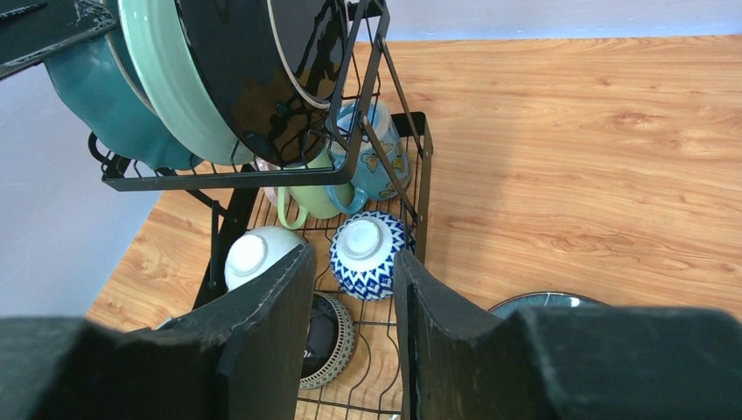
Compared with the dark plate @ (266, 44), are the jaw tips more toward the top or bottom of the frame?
bottom

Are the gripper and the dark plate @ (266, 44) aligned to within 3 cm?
nope

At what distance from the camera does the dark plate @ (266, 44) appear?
22.8 cm

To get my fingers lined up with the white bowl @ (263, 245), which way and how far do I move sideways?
12.3 cm left

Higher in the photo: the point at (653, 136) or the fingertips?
the point at (653, 136)

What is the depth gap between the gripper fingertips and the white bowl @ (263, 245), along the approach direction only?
18.1 cm

